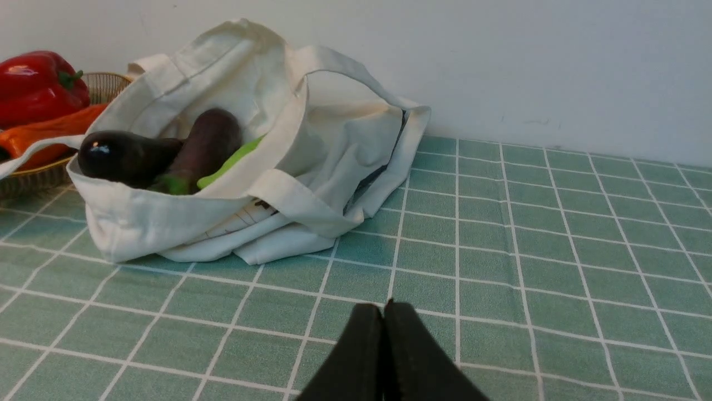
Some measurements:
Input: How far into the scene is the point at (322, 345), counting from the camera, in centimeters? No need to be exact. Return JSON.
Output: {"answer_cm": 32}
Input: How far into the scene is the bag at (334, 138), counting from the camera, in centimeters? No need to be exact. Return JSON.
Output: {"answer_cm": 44}
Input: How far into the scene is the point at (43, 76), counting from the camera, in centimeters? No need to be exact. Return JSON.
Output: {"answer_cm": 44}
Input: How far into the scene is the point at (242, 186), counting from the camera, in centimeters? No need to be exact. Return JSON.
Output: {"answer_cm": 36}
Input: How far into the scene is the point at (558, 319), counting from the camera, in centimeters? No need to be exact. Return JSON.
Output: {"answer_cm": 36}
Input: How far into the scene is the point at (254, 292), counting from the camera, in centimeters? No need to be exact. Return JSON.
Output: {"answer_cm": 35}
